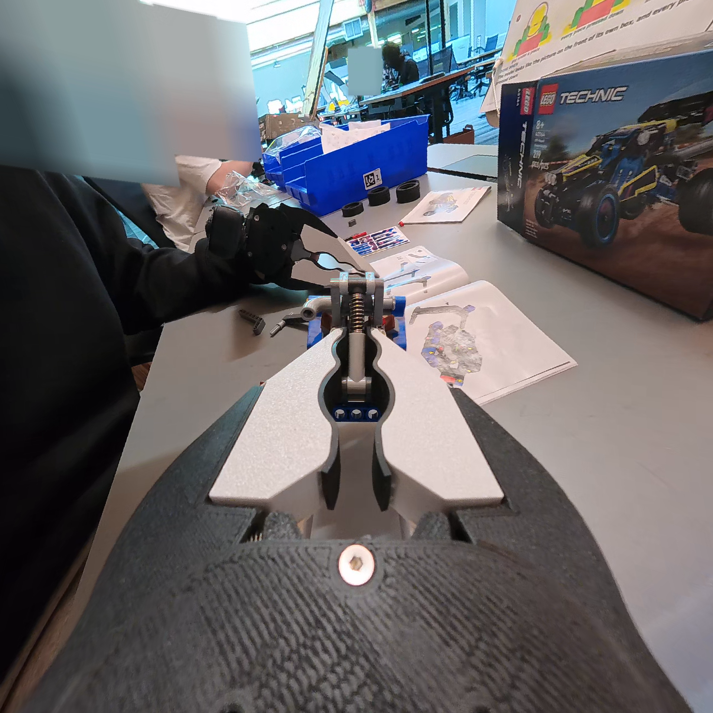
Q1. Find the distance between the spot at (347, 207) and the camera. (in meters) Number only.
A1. 0.591

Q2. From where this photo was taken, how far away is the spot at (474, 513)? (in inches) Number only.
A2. 2.4

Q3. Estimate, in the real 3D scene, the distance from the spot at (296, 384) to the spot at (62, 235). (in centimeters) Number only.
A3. 35.2

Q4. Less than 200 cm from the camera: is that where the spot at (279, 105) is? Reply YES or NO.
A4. NO

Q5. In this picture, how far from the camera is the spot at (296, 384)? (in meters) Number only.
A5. 0.095

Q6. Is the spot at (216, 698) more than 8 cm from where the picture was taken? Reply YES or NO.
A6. NO

